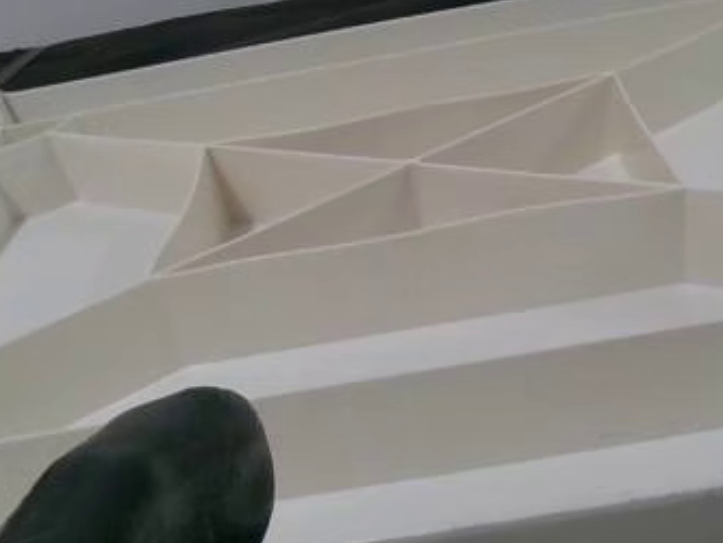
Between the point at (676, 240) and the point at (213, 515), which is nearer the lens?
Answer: the point at (213, 515)
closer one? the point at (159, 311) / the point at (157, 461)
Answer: the point at (157, 461)
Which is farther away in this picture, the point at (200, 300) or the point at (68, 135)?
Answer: the point at (68, 135)
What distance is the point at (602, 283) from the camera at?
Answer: 25.3 cm
